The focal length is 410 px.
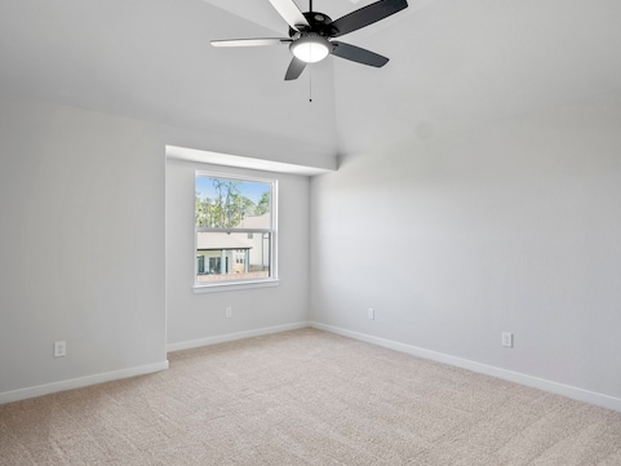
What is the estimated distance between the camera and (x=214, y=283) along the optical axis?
4768 millimetres

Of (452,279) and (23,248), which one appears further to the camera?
(452,279)

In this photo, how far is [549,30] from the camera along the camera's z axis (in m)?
2.83

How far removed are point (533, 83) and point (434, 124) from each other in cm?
99

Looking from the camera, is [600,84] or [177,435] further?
[600,84]

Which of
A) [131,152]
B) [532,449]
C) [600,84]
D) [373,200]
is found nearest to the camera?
[532,449]

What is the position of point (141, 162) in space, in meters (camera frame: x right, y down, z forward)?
(-1.52, -0.63, 3.70)

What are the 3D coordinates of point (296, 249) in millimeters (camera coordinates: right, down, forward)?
(-192, 231, 5511)

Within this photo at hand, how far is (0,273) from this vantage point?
3.02 metres

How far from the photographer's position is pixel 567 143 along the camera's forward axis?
325 centimetres

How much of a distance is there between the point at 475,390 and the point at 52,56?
160 inches

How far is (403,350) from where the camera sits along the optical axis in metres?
4.38

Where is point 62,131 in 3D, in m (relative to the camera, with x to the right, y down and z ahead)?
(-1.98, -0.81, 3.29)

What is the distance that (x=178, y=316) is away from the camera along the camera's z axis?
445cm

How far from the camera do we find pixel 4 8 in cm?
257

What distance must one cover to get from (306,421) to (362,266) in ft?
7.90

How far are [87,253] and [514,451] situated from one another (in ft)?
11.1

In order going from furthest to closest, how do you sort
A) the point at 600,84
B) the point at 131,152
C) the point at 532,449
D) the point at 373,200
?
the point at 373,200, the point at 131,152, the point at 600,84, the point at 532,449

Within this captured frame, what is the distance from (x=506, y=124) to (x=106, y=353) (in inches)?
157

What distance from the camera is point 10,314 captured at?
305 cm

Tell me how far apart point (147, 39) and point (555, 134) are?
10.6ft

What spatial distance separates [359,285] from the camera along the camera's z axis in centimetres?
492

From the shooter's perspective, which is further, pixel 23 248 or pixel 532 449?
pixel 23 248
